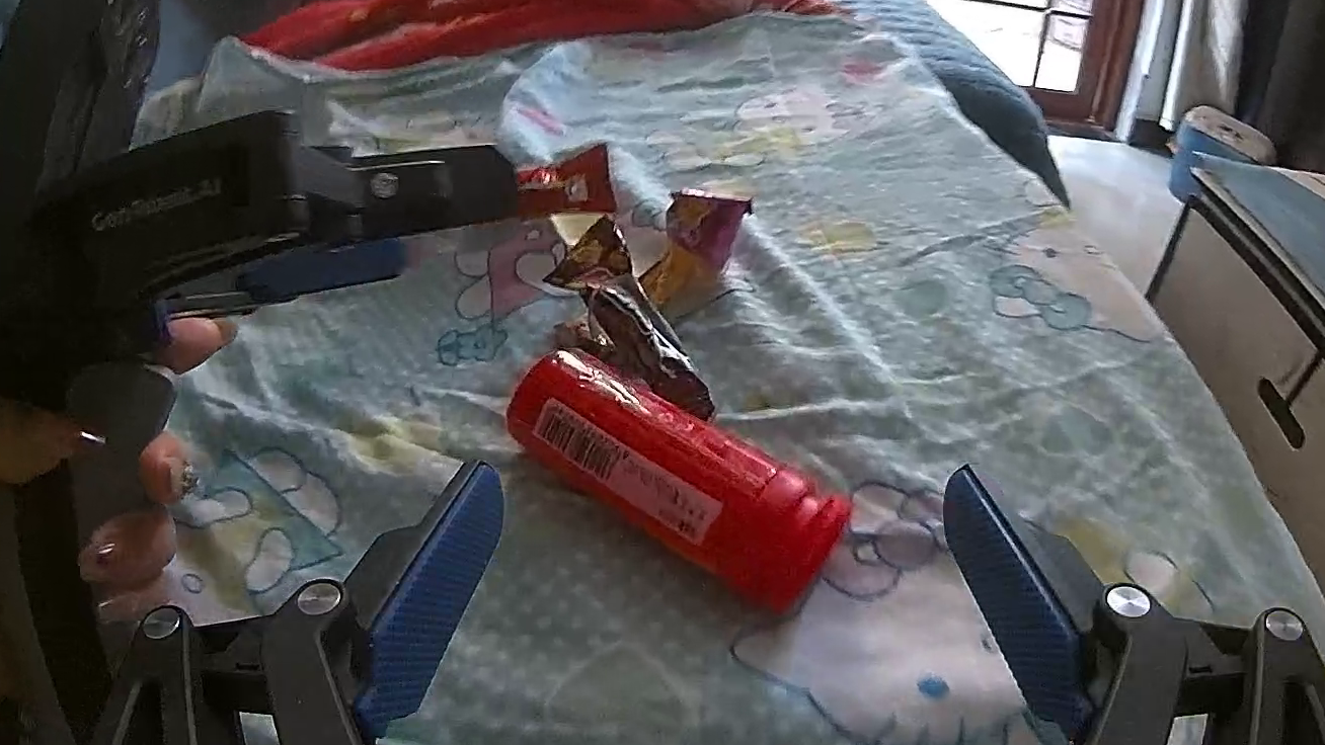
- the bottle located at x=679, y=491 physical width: 3.3cm
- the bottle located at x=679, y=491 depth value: 14.6cm
